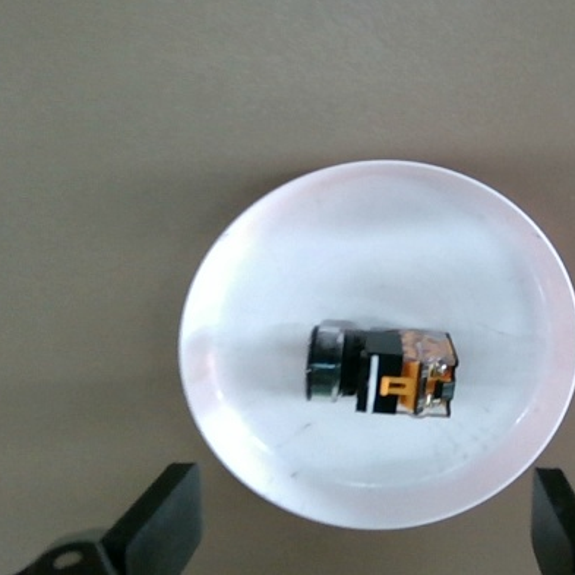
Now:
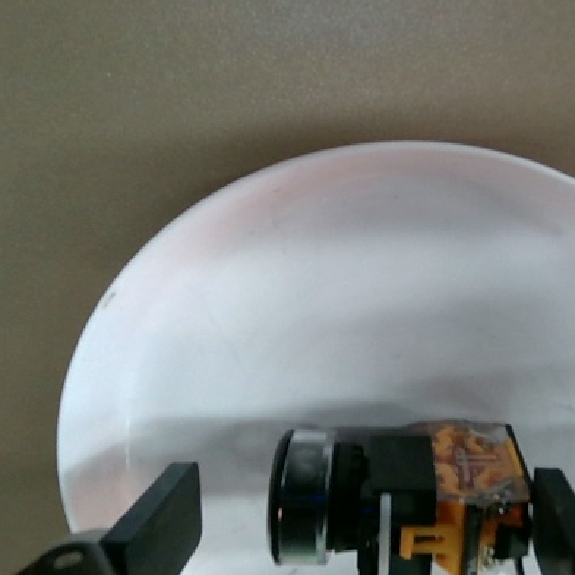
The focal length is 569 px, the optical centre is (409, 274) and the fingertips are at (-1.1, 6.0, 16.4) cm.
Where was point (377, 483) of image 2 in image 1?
[369, 350]
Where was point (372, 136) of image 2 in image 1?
[377, 156]
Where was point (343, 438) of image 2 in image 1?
[348, 332]
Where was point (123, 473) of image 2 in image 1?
[211, 349]
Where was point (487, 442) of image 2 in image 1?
[434, 340]
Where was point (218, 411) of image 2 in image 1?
[272, 314]
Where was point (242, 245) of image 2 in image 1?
[296, 215]
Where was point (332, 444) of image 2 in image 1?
[343, 335]
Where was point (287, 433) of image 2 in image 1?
[315, 326]
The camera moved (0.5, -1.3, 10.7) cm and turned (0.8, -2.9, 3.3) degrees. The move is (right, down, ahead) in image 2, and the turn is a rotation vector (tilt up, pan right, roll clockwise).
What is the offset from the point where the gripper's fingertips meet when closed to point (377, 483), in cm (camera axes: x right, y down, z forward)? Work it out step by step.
Match in image 1: (369, 350)
Lens distortion: small
Without the rotation = (369, 350) rotated by (-0.8, 2.9, -3.3) degrees = (402, 359)
Shift in y = 359 - 483 = -124 px
Pixels from centre = 359 - 274 = 85 px
Depth = (focal length · move down - pixels from centre · move ahead) / shift = (569 · (-1.3) - 85 · 10.7) / (-124) = (-739.7 - 909.5) / (-124) = -1649.2 / (-124) = 13.3 cm
Right of the camera = (x - centre x) · depth / focal length = (377 - 409) · 13.3 / 569 = -0.7 cm
Down from the camera = (y - centre y) · depth / focal length = (483 - 274) · 13.3 / 569 = 4.9 cm
Offset = (right, down, depth) - fingertips = (-0.7, 4.9, 13.3) - (-1.1, 6.0, 16.4) = (0.4, -1.1, -3.1) cm
Between the fingers? maybe
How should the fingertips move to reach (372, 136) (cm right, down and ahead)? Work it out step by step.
Match in image 1: (377, 156)
Lens distortion: small
Without the rotation = (377, 156) rotated by (-0.8, 2.9, -3.3) degrees = (399, 166)
Shift in y = 166 - 136 = 30 px
Pixels from centre = 166 - 274 = -108 px
Depth = (focal length · move down - pixels from centre · move ahead) / shift = (569 · (-1.3) - (-108) · 10.7) / 30 = (-739.7 - (-1155.6)) / 30 = 415.9 / 30 = 13.9 cm
Right of the camera = (x - centre x) · depth / focal length = (372 - 409) · 13.9 / 569 = -0.9 cm
Down from the camera = (y - centre y) · depth / focal length = (136 - 274) · 13.9 / 569 = -3.4 cm
Offset = (right, down, depth) - fingertips = (-0.9, -3.4, 13.9) - (-1.1, 6.0, 16.4) = (0.2, -9.4, -2.5) cm
Between the fingers? no
